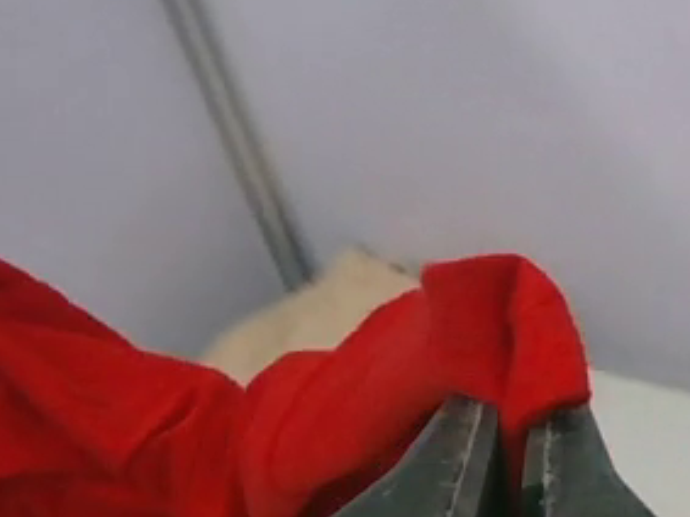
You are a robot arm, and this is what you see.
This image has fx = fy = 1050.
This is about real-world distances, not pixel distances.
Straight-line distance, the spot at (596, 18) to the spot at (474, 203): 235 mm.
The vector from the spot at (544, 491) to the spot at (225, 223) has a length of 1013 mm.
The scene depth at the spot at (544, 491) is 98 mm.
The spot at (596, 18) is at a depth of 716 mm.
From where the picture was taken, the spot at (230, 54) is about 1012 mm away.
